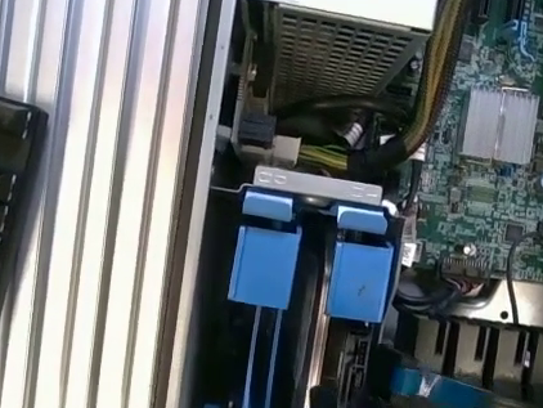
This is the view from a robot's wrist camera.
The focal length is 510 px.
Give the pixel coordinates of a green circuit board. (x=538, y=149)
